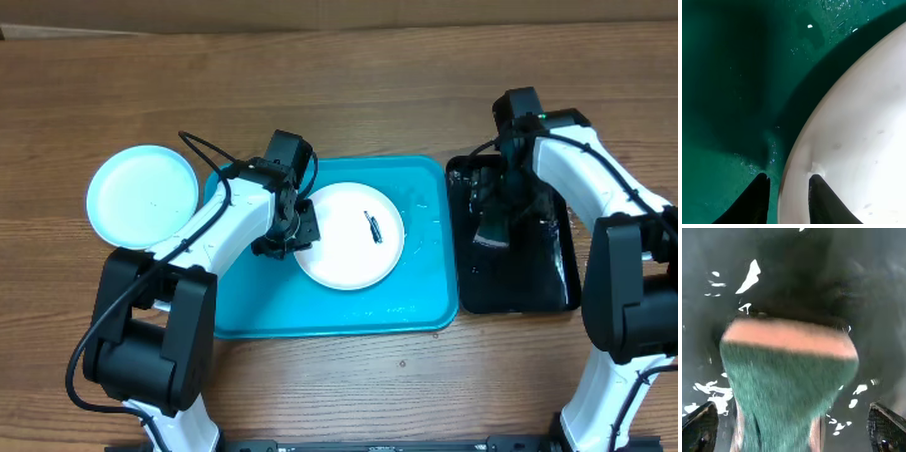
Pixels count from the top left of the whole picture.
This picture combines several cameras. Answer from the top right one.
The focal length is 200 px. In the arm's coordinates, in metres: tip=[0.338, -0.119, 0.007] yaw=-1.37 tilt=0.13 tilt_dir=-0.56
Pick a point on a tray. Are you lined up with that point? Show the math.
Tray: pixel (888, 137)
Spot straight below the gripper: (786, 173)
Offset right in the image ≈ 0.052 m
Offset up in the image ≈ 0.018 m
Image right, in the arm's axes = (cos(yaw), sin(yaw)) = (cos(-1.37), sin(-1.37)) = (0.199, -0.980)
Image up, in the arm's axes = (-sin(yaw), cos(yaw)) = (0.980, 0.199)
Move = offset right * image right + offset up * image up = 0.052 * (0.199, -0.980) + 0.018 * (0.980, 0.199) = (0.028, -0.047) m
Goal = tip + move = (0.338, -0.119) + (0.028, -0.047) = (0.366, -0.166) m
Length of the move = sqrt(0.028^2 + (-0.047)^2) = 0.055 m
Lined up (within 0.02 m)? 0.055 >= 0.02, so no
